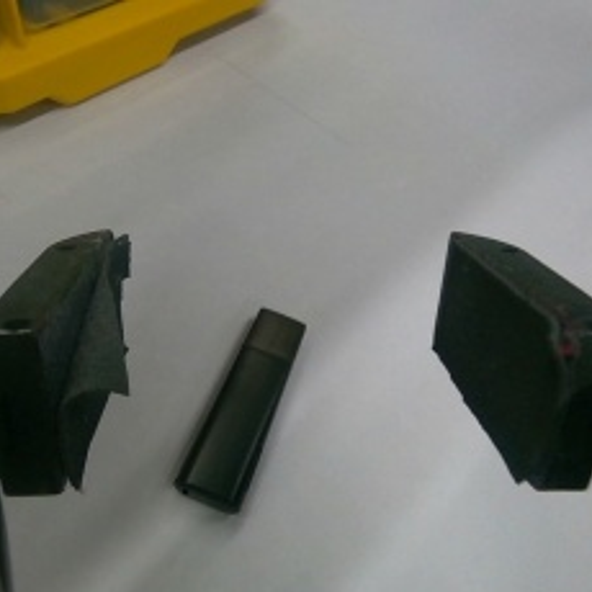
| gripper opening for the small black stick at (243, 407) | 16 mm |
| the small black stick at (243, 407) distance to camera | 152 mm |
